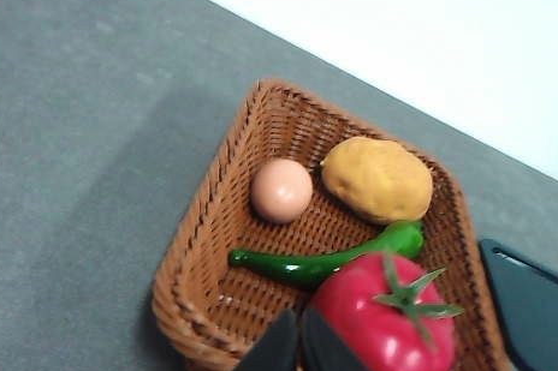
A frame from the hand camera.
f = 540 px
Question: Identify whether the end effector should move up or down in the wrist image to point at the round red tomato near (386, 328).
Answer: Down in the wrist-cam view.

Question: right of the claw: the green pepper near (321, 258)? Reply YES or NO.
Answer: YES

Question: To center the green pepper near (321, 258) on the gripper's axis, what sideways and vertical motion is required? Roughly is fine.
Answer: It's 1 cm right and 9 cm down.

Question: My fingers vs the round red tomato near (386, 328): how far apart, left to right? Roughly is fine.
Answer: 4 cm right or so.

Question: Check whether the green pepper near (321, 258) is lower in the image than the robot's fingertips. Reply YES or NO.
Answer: NO.

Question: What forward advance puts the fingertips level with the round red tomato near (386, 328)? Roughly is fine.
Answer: Approx. 12 cm.

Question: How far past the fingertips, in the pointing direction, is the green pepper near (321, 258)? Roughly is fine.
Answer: 21 cm ahead.

